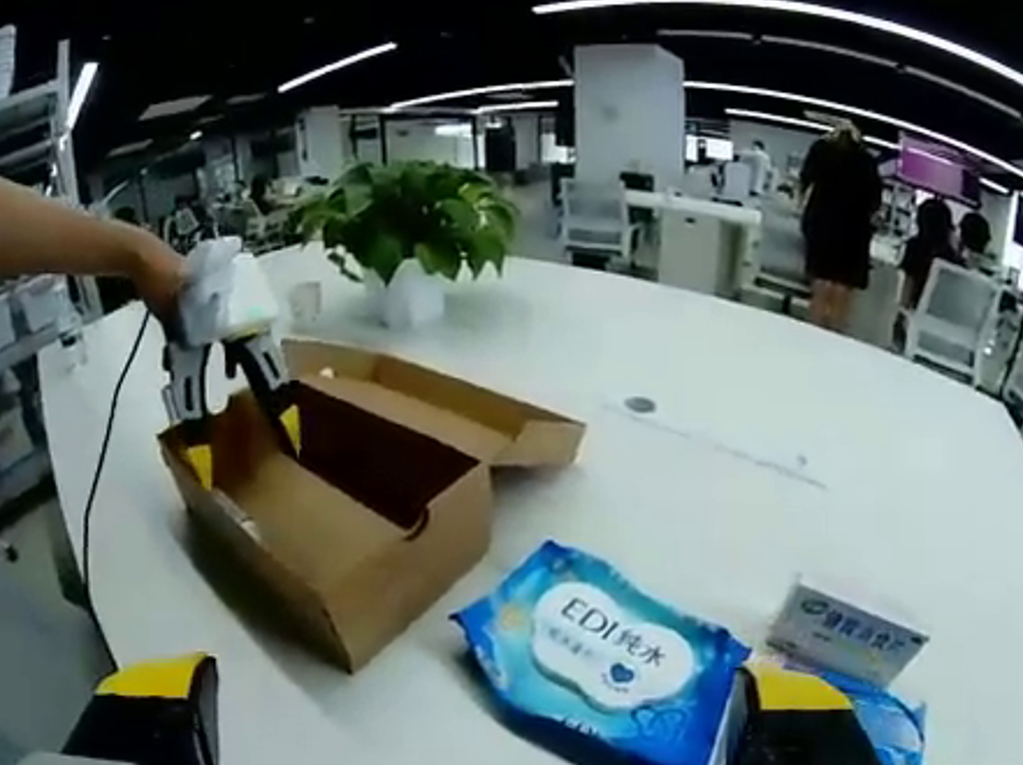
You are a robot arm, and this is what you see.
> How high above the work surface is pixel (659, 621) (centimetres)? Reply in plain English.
Pixel (659, 621) is 3.2 cm above the work surface.
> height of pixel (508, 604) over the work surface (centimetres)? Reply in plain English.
Measured up from the work surface, pixel (508, 604) is at 3.4 cm.
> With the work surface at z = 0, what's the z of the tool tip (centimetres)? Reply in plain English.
The tool tip's height over the work surface is 17.6 cm.
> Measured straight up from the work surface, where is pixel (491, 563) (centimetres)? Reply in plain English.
Measured up from the work surface, pixel (491, 563) is at 0.0 cm.
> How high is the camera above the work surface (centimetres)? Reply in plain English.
The camera is 29.2 cm above the work surface.
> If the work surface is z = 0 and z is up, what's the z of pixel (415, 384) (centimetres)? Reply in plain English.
Relative to the work surface, the height of pixel (415, 384) is 3.2 cm.
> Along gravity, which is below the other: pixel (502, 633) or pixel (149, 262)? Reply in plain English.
Of pixel (502, 633) and pixel (149, 262), pixel (502, 633) is lower.
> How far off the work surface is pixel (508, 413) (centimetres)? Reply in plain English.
Pixel (508, 413) is 3.3 cm above the work surface.
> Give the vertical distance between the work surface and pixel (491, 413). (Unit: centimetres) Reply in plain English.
Relative to the work surface, the height of pixel (491, 413) is 2.7 cm.
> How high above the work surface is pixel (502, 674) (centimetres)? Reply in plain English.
Pixel (502, 674) is 2.4 cm above the work surface.
